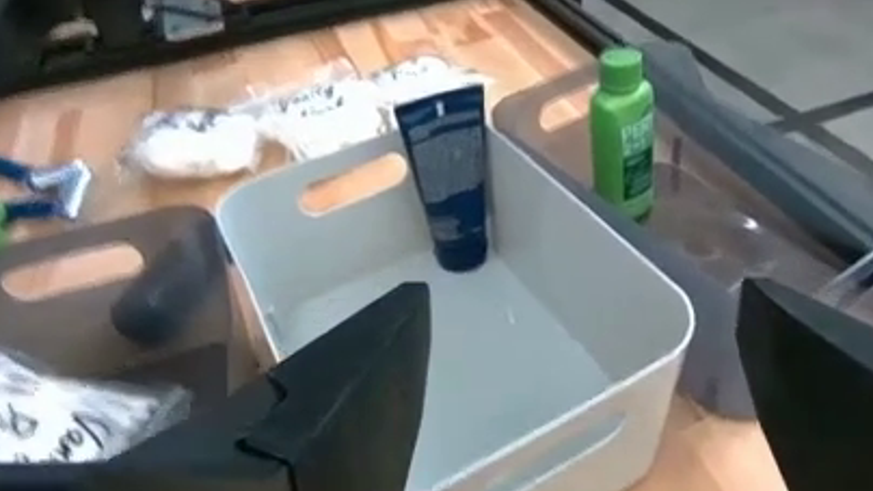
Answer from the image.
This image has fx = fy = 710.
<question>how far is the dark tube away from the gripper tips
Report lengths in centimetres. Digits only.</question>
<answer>25.7</answer>
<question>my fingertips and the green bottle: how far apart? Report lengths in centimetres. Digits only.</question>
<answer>28.0</answer>
